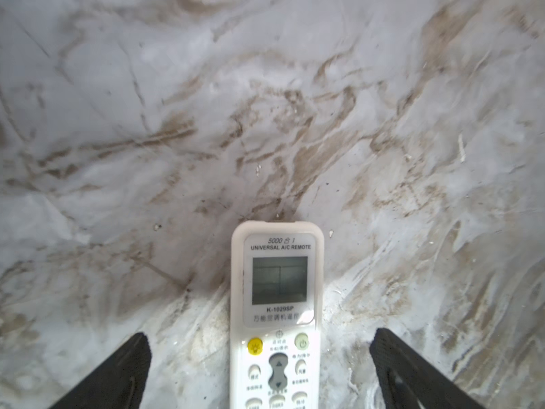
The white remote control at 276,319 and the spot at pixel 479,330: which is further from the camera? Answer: The spot at pixel 479,330.
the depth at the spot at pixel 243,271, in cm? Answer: 11.3cm.
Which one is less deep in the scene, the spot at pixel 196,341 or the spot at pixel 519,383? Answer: The spot at pixel 196,341.
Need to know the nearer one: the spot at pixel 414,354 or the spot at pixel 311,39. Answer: The spot at pixel 414,354.
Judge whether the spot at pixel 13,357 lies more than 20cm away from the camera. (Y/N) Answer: N.
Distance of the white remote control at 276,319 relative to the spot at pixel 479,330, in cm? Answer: 16.6cm.
